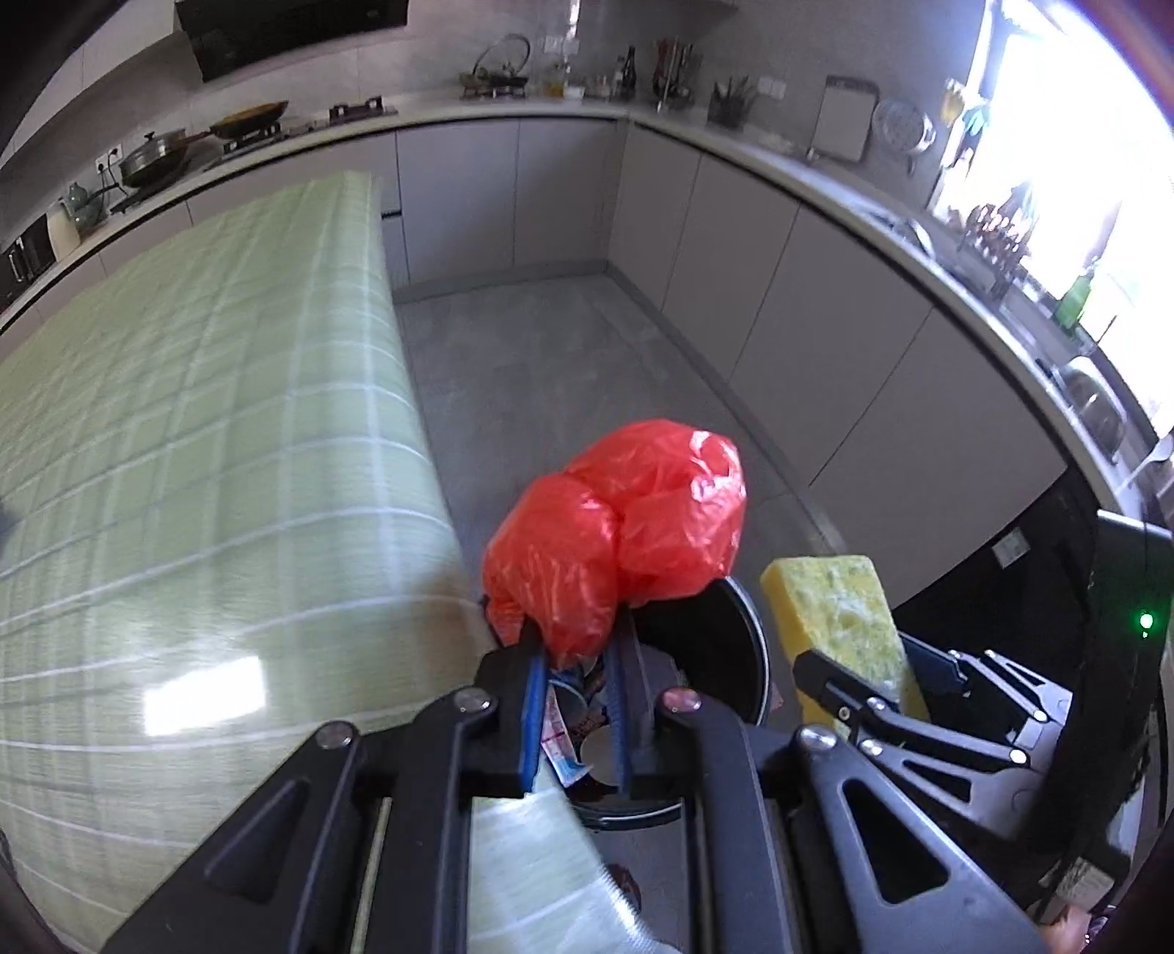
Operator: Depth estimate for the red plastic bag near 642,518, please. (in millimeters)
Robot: 108mm
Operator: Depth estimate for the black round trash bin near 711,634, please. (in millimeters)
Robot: 386mm
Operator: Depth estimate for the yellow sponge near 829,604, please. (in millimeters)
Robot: 170mm
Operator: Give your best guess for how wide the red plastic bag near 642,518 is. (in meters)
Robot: 0.042m
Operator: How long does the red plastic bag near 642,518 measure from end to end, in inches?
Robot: 3.2in
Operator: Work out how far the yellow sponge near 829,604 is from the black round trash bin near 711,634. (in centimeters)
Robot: 23.1cm
